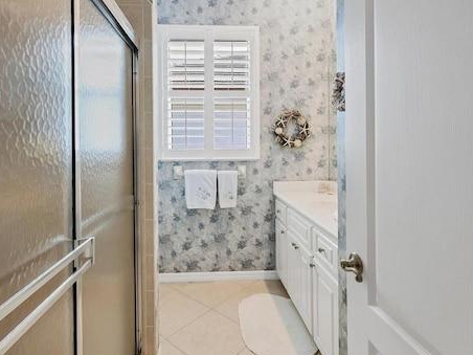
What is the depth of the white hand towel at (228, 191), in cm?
266.8
